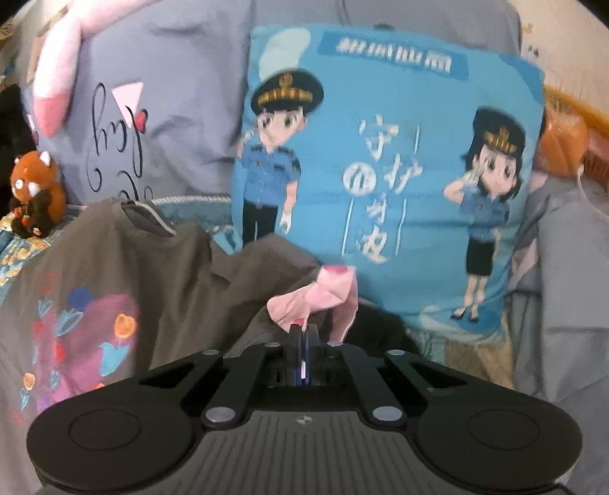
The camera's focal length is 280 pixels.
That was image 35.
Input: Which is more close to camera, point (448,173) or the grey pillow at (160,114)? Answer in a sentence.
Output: It's point (448,173).
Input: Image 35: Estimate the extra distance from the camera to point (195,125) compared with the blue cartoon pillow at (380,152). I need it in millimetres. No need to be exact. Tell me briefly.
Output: 154 mm, approximately.
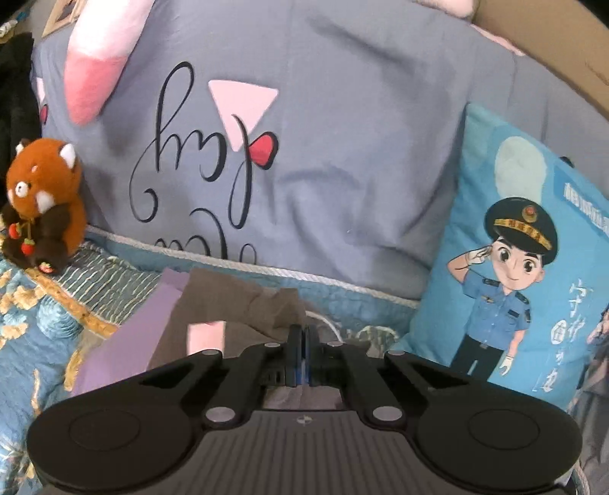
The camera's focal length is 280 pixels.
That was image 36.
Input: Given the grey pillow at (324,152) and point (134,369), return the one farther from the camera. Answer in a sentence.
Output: The grey pillow at (324,152) lies farther out.
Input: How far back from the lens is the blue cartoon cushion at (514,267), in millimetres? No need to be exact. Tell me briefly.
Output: Looks like 254 mm.
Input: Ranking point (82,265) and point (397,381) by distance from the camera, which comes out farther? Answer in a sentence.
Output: That would be point (82,265).
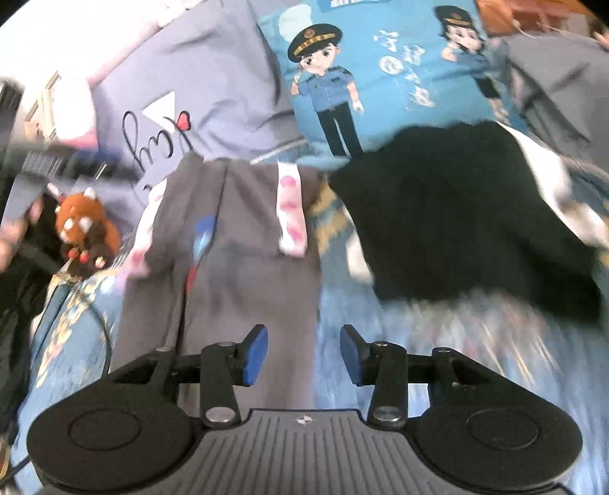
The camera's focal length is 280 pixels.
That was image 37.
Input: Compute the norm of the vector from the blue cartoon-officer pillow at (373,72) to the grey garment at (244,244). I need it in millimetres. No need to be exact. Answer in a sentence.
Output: My estimate is 319 mm.
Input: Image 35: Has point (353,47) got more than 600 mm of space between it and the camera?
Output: no
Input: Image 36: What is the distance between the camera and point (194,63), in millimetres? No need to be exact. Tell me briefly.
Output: Roughly 311 mm from the viewpoint.
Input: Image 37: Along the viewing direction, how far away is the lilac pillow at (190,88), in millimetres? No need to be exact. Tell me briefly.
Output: Maybe 504 mm.
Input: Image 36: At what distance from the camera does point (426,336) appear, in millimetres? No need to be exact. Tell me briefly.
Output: 317 mm.
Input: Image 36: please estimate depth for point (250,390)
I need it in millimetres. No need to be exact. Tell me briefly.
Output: About 68 mm from the camera.
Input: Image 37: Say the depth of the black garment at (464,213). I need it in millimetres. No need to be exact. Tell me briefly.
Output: About 162 mm.
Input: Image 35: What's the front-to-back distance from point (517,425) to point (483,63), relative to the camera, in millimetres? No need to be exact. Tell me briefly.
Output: Looks like 184 mm.
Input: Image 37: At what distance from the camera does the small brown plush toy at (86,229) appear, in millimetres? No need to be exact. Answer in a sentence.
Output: I'd say 563 mm.
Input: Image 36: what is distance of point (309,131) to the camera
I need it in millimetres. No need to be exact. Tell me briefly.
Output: Somewhere near 332 mm.
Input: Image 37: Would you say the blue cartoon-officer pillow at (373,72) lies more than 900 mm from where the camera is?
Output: no
